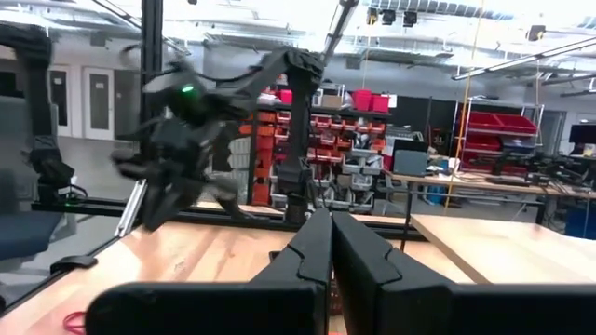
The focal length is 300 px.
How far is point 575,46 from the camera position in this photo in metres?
3.743

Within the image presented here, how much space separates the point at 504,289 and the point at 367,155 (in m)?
2.307

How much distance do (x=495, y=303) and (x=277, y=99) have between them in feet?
8.630

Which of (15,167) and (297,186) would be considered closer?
(297,186)

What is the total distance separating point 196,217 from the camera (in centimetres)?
75.1

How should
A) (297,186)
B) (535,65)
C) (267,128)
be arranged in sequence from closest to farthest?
(297,186)
(267,128)
(535,65)

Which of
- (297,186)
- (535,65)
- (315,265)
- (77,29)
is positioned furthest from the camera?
(535,65)

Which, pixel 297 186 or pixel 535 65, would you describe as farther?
pixel 535 65

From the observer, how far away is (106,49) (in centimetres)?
360.8

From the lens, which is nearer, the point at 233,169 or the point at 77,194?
the point at 77,194

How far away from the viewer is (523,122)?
3.737 metres

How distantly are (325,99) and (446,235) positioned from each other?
1995 millimetres

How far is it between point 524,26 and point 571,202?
2.620m

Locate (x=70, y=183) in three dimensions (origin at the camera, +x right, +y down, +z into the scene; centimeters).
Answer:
(-58.1, 3.8, 76.0)

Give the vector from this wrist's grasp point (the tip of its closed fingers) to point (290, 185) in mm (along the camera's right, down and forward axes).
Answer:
(-33, 21, 607)

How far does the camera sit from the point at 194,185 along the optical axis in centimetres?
39.6

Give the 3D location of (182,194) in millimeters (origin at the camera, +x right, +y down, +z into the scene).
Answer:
(-152, 33, 390)

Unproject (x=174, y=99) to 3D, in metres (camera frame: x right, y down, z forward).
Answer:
(-0.166, -0.093, 0.402)

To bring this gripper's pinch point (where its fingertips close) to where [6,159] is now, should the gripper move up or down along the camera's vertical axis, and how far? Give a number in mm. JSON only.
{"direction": "up", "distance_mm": 63}

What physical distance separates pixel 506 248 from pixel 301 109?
0.472 metres

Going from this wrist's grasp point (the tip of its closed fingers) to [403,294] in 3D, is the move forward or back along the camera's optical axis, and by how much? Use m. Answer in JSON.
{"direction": "back", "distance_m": 0.062}

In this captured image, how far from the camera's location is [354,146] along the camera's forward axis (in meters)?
2.289

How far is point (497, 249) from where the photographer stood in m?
0.347

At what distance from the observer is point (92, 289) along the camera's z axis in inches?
17.75

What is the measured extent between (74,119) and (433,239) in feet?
14.608

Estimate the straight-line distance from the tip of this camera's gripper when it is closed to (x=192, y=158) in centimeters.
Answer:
32.4

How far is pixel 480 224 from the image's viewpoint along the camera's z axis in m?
0.429
